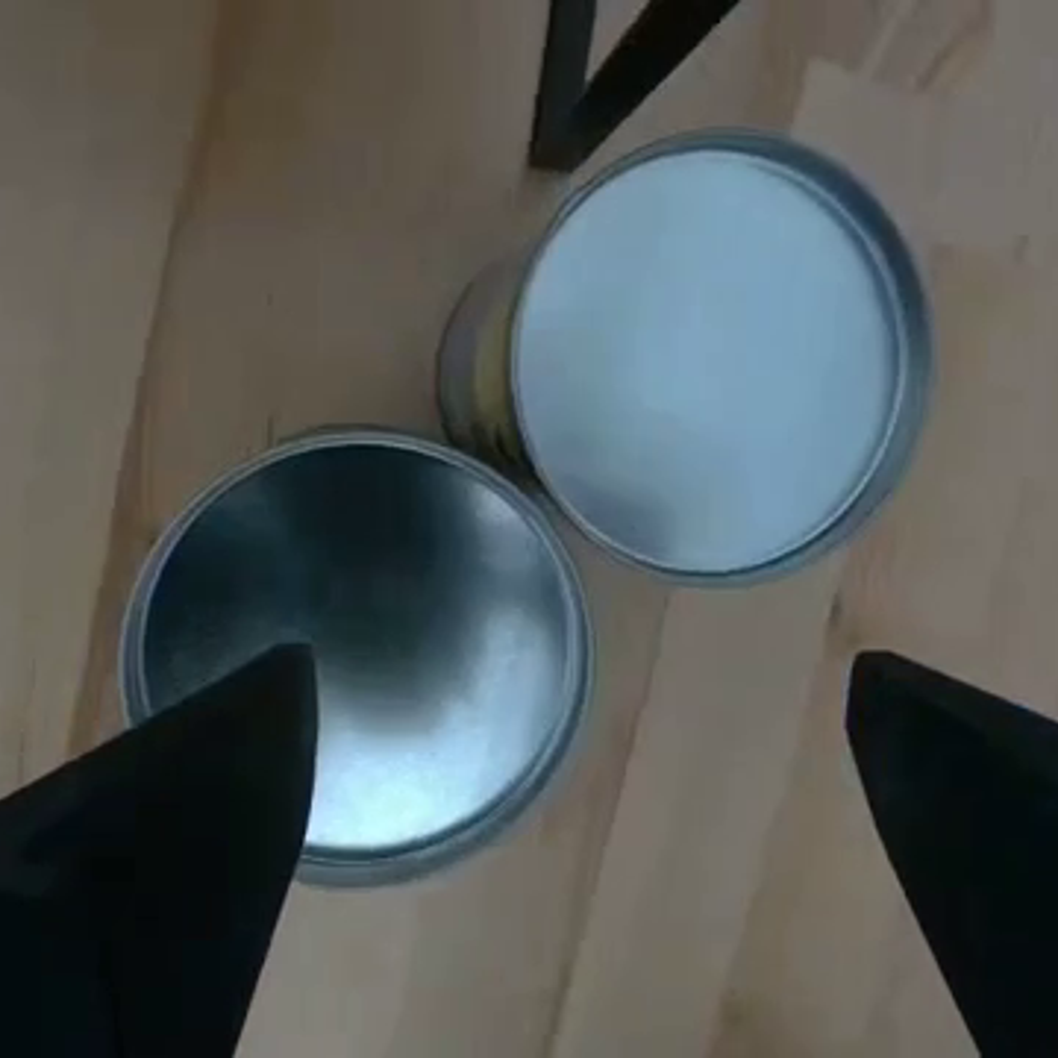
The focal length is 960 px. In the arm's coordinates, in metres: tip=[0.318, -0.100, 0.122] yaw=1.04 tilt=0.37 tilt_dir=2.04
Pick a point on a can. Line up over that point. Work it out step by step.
Can: at (683, 351)
Where the gripper would land: (534, 651)
Error right in the image ≈ 0.021 m
Error up in the image ≈ 0.045 m
Image right, in the arm's axes = (cos(yaw), sin(yaw)) = (cos(1.04), sin(1.04)) = (0.506, 0.862)
Image up, in the arm's axes = (-sin(yaw), cos(yaw)) = (-0.862, 0.506)
Move = error right × image right + error up × image up = 0.021 × (0.506, 0.862) + 0.045 × (-0.862, 0.506) = (-0.028, 0.041) m
Target = tip + move = (0.318, -0.100) + (-0.028, 0.041) = (0.290, -0.059) m
Distance to move = √((-0.028)² + 0.041²) = 0.050 m
Lined up before moving (within 0.02 m)? 0.050 ≥ 0.02, so no
